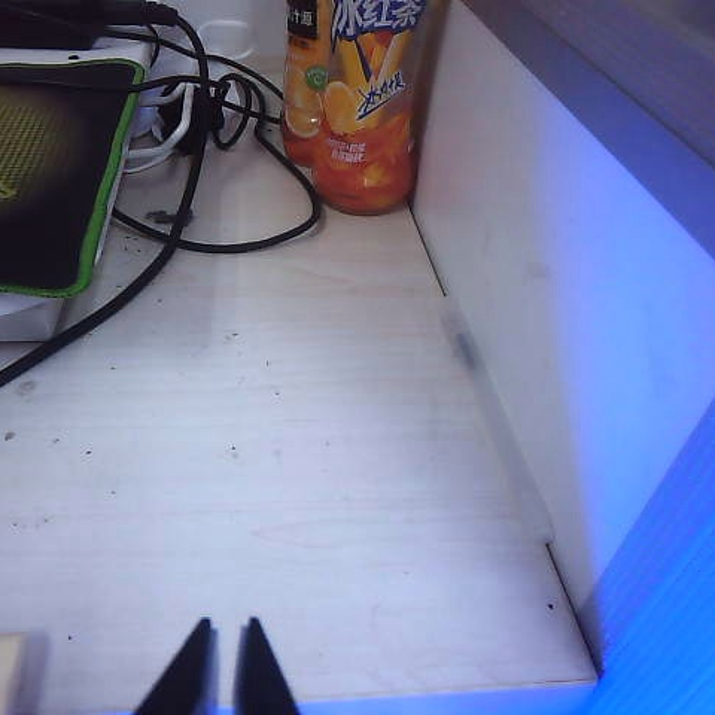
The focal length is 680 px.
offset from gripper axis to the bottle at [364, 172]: right 4.7 cm and down 4.2 cm
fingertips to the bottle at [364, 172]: 36.6 cm
